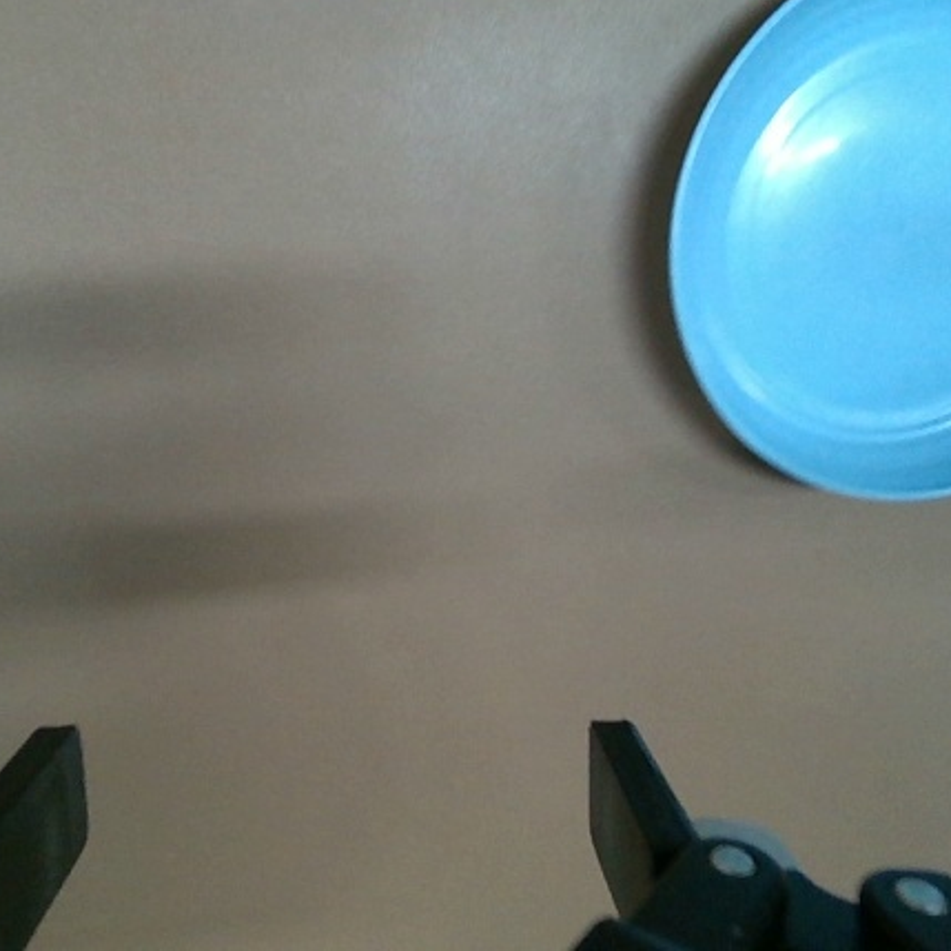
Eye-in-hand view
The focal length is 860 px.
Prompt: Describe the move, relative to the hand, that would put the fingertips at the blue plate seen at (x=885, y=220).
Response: Approximately 0.192 meters right, 0.116 meters up and 0.161 meters forward.

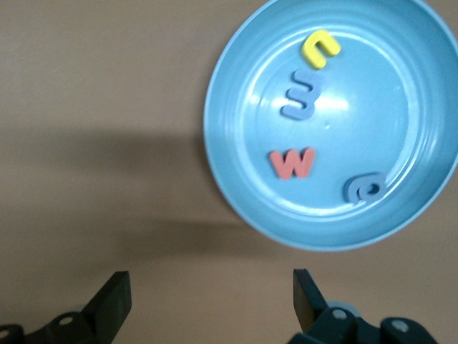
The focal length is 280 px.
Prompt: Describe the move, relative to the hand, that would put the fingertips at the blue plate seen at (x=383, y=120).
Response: Approximately 0.134 meters right, 0.095 meters up and 0.066 meters forward.

